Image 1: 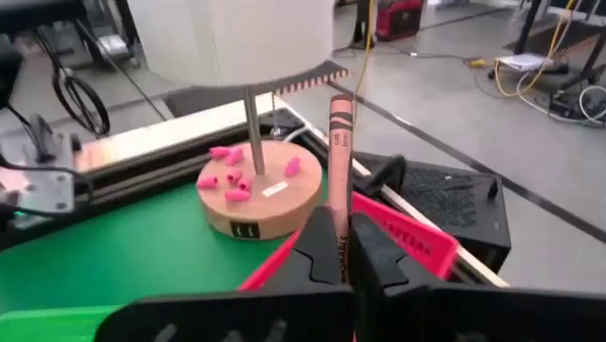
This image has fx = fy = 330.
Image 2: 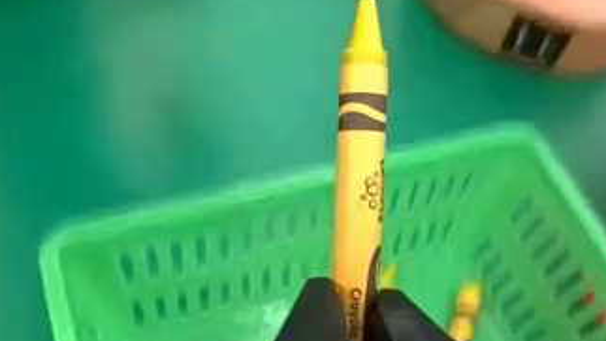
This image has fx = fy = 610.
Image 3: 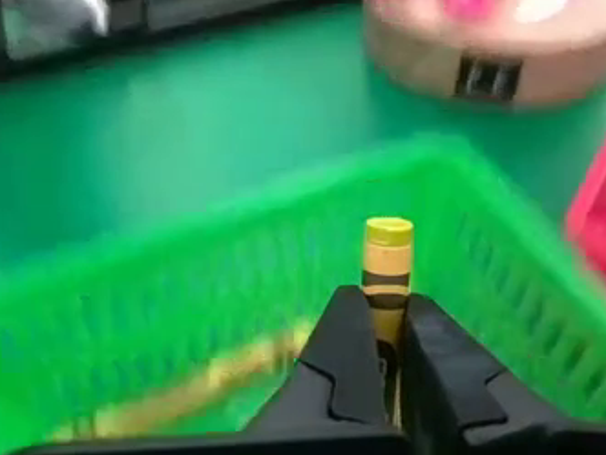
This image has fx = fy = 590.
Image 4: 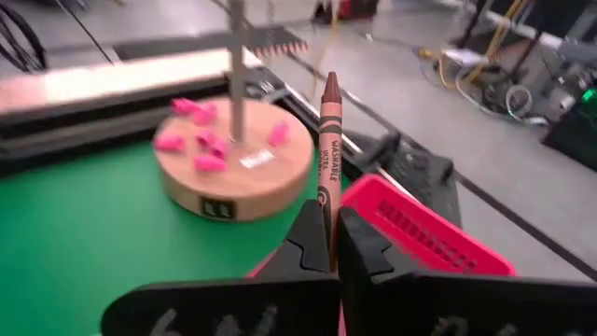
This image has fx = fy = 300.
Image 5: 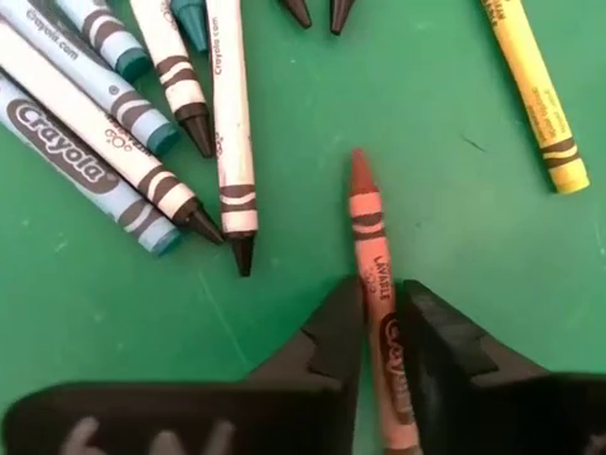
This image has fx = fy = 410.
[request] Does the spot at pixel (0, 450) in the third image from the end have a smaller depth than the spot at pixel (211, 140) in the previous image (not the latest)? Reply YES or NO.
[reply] YES.
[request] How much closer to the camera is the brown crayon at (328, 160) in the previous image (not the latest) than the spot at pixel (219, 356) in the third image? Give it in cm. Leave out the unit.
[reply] 6.7
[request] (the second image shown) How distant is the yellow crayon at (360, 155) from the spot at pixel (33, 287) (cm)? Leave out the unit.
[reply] 14.8
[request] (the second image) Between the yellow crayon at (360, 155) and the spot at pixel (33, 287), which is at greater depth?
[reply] spot at pixel (33, 287)
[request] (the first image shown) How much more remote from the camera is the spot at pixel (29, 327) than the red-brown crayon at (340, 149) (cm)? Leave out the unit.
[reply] 11.4
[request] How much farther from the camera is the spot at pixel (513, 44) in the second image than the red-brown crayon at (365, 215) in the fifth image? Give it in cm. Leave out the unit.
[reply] 19.0
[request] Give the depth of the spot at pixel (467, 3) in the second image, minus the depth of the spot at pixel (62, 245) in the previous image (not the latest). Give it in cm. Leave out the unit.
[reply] 7.9
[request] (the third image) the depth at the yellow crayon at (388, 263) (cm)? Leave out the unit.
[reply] 10.1
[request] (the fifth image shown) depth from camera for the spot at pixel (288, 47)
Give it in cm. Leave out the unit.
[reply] 10.8
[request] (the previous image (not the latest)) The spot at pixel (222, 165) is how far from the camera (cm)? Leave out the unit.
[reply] 24.2
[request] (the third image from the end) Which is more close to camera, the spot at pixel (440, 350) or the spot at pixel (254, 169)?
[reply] spot at pixel (440, 350)
